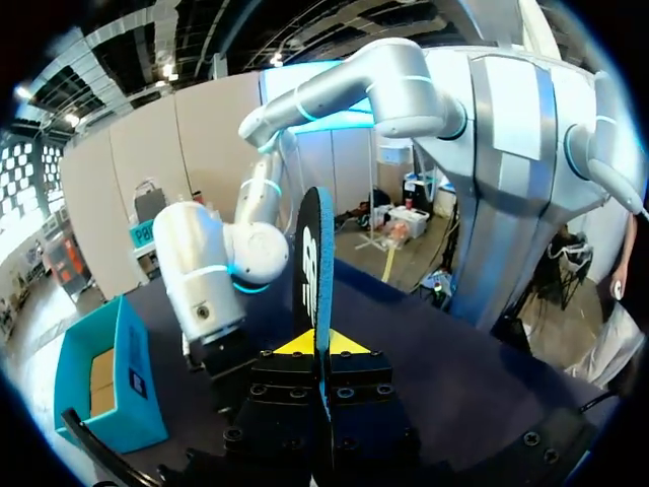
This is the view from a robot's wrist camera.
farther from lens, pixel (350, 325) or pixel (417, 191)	Pixel (417, 191).
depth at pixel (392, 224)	2.26 metres.
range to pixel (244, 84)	1.41 metres.
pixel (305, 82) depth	0.36 metres.
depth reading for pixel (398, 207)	2.48 metres.
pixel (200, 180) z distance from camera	1.62 metres.
